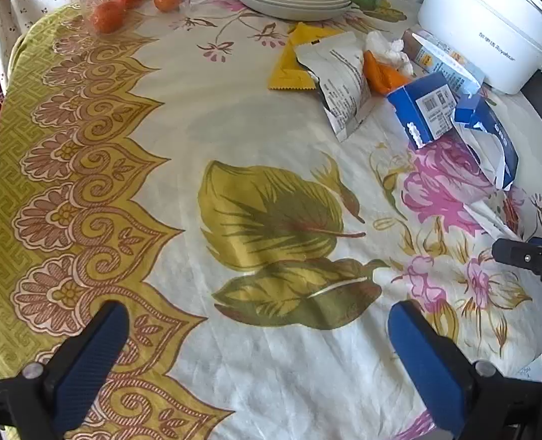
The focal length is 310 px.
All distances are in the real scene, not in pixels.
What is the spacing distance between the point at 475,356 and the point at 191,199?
25.0cm

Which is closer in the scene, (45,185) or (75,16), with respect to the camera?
(45,185)

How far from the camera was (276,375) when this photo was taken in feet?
0.551

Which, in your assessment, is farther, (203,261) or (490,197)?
(490,197)

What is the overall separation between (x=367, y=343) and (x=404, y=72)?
286 millimetres

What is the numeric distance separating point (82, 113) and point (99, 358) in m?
0.232

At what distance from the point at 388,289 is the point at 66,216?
0.235 m

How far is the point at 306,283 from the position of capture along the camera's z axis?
0.642 ft

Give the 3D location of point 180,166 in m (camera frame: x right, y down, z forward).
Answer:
(-0.066, -0.040, 0.219)

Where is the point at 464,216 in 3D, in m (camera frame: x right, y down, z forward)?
(0.173, -0.003, 0.237)

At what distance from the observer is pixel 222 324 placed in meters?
0.177

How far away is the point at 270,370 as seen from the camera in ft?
0.554

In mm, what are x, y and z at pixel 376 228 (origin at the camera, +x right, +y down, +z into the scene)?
(79, 7, 222)

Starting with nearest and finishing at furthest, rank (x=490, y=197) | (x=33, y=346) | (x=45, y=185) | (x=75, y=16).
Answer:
(x=33, y=346)
(x=45, y=185)
(x=490, y=197)
(x=75, y=16)

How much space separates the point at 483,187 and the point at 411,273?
14.0cm

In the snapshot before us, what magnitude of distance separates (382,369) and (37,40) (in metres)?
0.507

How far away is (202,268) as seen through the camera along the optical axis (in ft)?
0.622

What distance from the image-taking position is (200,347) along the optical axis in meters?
0.169

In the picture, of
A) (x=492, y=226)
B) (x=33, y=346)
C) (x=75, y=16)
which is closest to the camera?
(x=33, y=346)

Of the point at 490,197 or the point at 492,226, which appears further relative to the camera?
the point at 490,197

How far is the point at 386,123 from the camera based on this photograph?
27.3 centimetres

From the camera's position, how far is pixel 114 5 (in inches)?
10.51

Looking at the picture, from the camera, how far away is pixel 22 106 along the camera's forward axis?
0.722 feet
